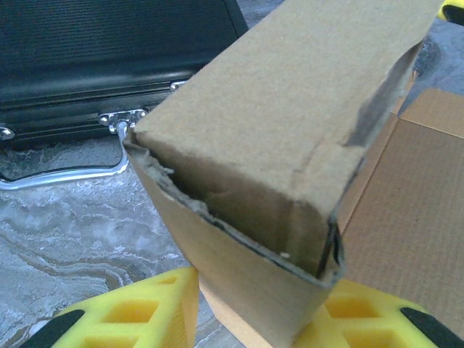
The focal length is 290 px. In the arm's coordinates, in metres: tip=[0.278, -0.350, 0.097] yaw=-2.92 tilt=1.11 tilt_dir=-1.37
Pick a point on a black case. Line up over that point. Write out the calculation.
Black case: at (109, 43)
Spot straight below the gripper: (239, 281)
Offset right in the image ≈ -0.091 m
Offset up in the image ≈ 0.166 m
Image right, in the arm's axes = (cos(yaw), sin(yaw)) = (cos(-2.92), sin(-2.92)) = (-0.976, -0.220)
Image up, in the arm's axes = (-sin(yaw), cos(yaw)) = (0.220, -0.976)
Move = offset right × image right + offset up × image up = -0.091 × (-0.976, -0.220) + 0.166 × (0.220, -0.976) = (0.125, -0.142) m
Target = tip + move = (0.278, -0.350) + (0.125, -0.142) = (0.403, -0.492) m
Distance to move = √(0.125² + (-0.142)²) = 0.189 m
Lined up before moving (within 0.02 m)? 0.189 ≥ 0.02, so no
